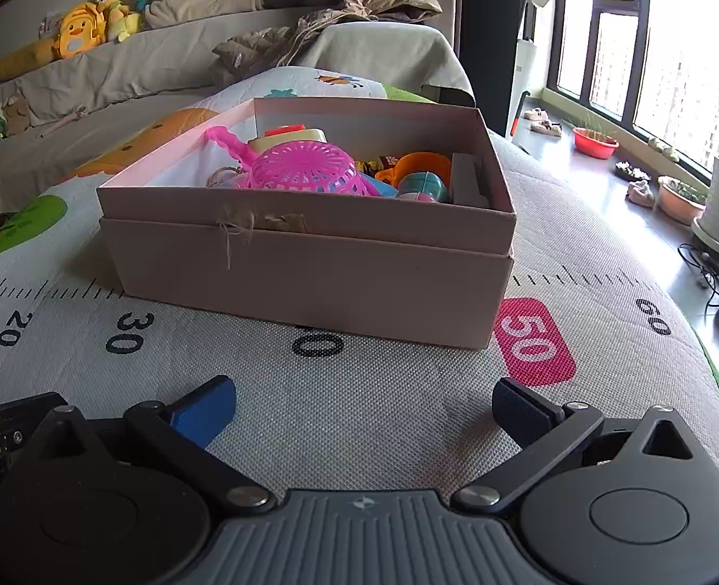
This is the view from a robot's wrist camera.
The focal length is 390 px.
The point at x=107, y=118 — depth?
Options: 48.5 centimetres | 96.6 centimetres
96.6 centimetres

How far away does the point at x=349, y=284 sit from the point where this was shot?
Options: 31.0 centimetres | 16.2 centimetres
16.2 centimetres

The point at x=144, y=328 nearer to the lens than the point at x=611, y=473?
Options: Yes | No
No

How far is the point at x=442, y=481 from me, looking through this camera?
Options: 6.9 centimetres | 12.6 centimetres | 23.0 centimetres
12.6 centimetres

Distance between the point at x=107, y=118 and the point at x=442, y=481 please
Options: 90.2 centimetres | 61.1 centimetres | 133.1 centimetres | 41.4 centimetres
133.1 centimetres

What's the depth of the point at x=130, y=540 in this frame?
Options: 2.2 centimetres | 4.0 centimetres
4.0 centimetres

